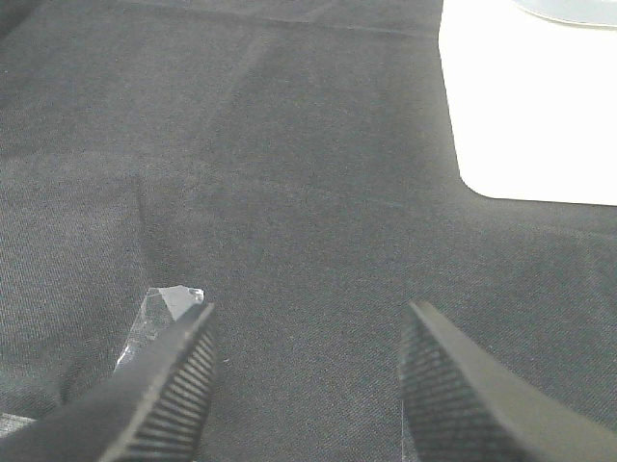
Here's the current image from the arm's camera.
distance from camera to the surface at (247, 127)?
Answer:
22 inches
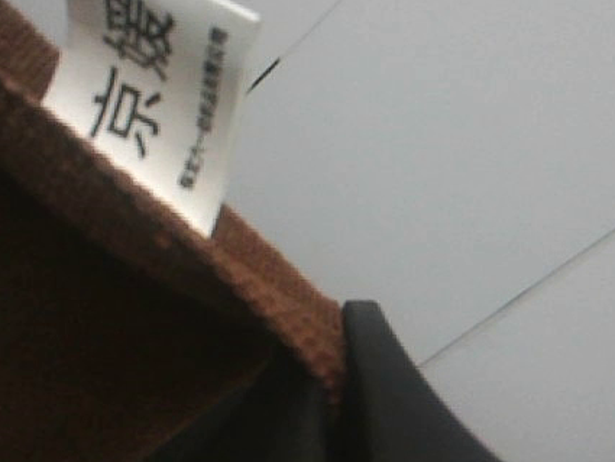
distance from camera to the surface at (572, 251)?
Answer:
28 inches
